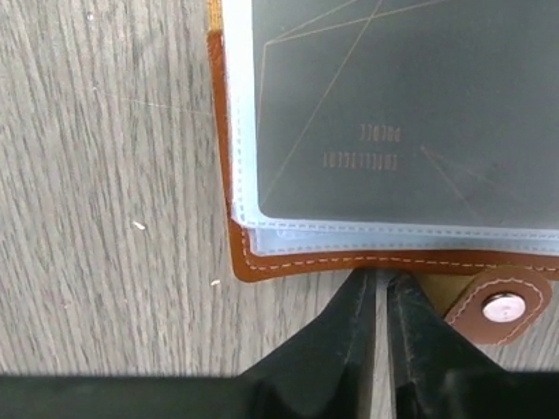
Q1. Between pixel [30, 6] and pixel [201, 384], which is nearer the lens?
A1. Pixel [201, 384], by the look of it.

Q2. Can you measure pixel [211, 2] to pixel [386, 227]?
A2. I get 2.2 inches.

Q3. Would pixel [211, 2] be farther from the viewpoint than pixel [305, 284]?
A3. No.

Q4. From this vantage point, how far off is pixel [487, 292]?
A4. Approximately 5.1 inches.

